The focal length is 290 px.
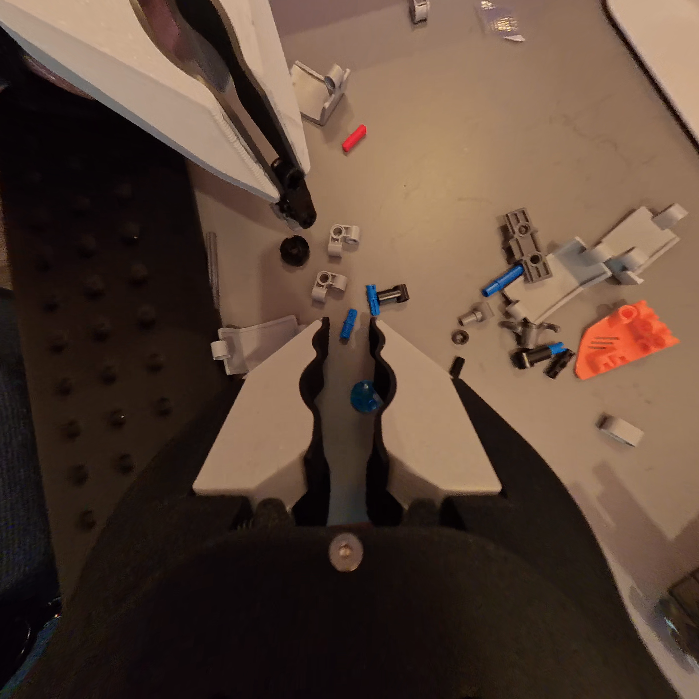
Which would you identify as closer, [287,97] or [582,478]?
[287,97]

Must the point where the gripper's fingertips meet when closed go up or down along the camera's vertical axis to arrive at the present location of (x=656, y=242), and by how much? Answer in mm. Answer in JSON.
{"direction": "up", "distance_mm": 38}

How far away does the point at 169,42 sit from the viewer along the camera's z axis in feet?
0.437

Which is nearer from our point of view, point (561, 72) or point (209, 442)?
point (209, 442)

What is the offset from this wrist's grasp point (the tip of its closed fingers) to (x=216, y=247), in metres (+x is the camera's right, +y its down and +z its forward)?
(-0.076, -0.043, 0.013)

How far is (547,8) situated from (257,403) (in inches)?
10.02

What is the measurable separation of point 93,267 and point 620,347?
0.265 m

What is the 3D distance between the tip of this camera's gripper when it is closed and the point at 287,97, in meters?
0.091

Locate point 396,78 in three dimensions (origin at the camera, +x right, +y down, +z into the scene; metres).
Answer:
(0.027, -0.153, 0.165)

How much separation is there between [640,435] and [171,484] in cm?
18.7

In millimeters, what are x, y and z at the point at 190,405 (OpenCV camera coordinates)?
(-75, 27, 139)

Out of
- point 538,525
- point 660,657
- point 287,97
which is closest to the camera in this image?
point 538,525

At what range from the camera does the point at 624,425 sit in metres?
0.136

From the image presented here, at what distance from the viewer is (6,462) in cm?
13.4

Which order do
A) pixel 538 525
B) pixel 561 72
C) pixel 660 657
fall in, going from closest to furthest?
pixel 538 525
pixel 660 657
pixel 561 72

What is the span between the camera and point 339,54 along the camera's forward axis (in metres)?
0.168

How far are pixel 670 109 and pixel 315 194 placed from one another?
18.9 cm

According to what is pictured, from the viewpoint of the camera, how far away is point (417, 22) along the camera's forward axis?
16.6cm

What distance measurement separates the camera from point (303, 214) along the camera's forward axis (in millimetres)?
101

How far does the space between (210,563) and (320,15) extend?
26.0 centimetres

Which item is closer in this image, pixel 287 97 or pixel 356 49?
pixel 287 97

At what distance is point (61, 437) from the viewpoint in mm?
142

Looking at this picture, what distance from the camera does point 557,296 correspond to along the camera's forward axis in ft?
0.486

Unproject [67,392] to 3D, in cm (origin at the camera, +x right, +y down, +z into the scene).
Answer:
(-13.8, 2.1, 14.3)

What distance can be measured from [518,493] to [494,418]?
22 mm

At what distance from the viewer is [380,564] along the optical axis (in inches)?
1.90

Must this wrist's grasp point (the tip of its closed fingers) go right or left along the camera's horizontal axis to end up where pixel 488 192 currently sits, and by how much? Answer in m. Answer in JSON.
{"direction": "right", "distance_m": 0.073}
